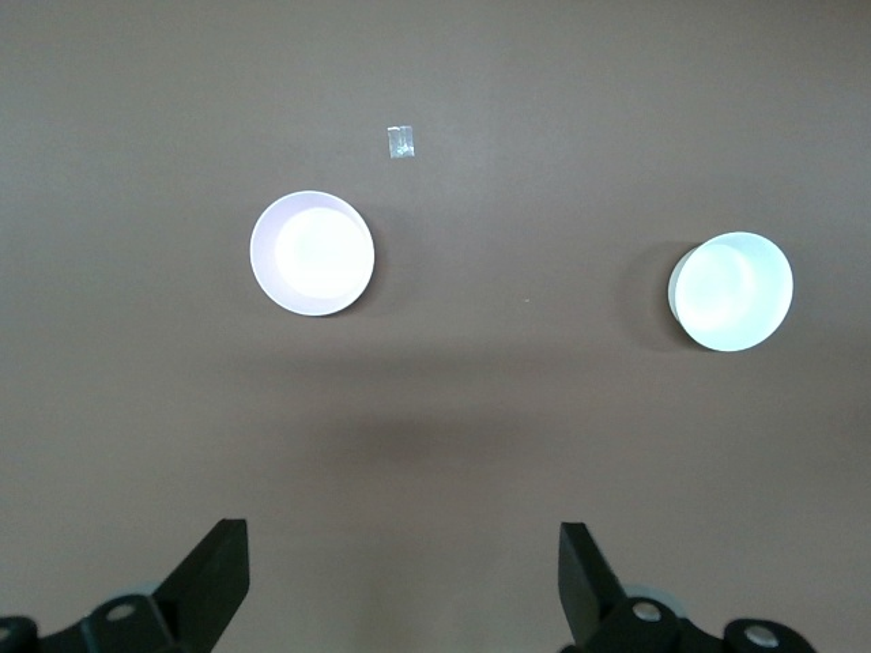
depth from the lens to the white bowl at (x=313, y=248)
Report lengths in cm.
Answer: I'd estimate 53.6 cm.
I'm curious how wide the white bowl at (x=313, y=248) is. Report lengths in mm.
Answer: Something like 121 mm.
